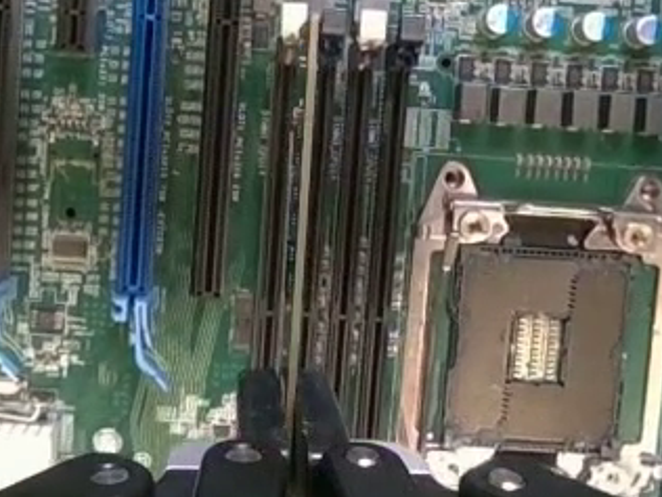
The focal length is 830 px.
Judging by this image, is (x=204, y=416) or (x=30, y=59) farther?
(x=204, y=416)

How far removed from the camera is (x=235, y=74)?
0.720ft

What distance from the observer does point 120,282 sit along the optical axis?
219mm

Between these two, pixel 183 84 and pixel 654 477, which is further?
pixel 654 477

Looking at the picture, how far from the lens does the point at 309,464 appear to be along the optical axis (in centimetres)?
12.5

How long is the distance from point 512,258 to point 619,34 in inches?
2.75

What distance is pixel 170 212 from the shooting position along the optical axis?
0.228 meters

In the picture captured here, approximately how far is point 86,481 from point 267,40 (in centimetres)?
15.0

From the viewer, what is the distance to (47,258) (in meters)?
0.225

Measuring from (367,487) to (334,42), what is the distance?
13.7 cm

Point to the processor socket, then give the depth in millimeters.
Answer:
(537,347), 250 millimeters

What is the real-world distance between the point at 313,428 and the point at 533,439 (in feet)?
0.443

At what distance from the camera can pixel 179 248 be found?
231mm

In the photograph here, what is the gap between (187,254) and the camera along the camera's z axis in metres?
0.232

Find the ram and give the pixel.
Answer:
[304,204]

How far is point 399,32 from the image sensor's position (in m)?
0.213

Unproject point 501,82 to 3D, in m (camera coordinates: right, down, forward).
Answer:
(0.047, -0.047, 0.236)

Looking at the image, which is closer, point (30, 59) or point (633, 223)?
point (30, 59)

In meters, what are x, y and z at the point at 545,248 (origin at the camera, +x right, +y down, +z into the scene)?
(0.060, -0.001, 0.244)
